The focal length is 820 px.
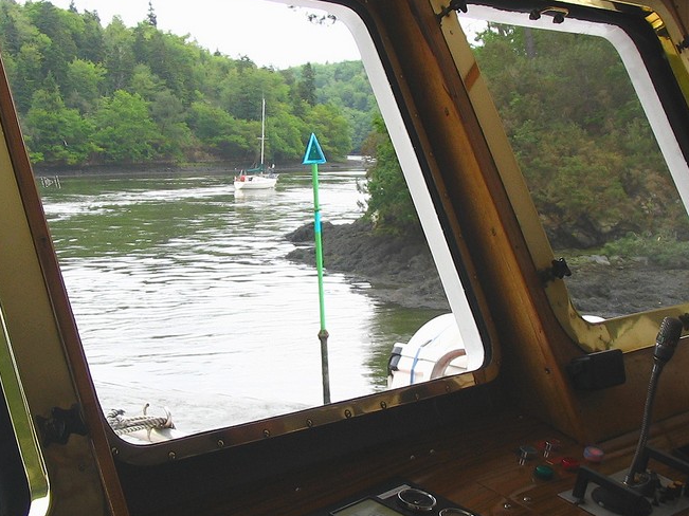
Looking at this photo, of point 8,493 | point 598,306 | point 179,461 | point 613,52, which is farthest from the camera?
point 613,52

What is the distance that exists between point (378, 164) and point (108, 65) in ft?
2.67

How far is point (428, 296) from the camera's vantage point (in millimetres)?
2288

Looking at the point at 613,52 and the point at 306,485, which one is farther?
the point at 613,52

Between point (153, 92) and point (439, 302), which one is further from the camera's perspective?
point (439, 302)

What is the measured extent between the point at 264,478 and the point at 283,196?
71 cm

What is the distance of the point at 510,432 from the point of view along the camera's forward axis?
2.08m

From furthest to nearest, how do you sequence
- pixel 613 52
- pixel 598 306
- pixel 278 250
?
pixel 613 52 > pixel 598 306 > pixel 278 250

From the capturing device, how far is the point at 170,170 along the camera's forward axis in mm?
1845

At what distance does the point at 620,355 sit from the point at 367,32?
1.08 metres

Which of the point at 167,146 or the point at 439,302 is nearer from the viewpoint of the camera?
the point at 167,146

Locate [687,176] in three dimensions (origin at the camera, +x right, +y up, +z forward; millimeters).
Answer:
(1216, 289, 2976)

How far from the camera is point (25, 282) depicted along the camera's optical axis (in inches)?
52.8

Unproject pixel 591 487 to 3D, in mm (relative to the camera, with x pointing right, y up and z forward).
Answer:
(532, -497, 1769)

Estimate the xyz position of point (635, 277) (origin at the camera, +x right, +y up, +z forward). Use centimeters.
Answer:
(95, -7, 271)

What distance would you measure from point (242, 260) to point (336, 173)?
0.38 metres

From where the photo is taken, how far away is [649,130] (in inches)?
118

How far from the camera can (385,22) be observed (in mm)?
2245

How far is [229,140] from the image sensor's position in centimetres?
193

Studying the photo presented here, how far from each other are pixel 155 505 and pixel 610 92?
2.16m

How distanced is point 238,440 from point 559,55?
1795 millimetres

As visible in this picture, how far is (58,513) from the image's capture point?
48.1 inches

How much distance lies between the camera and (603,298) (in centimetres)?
253
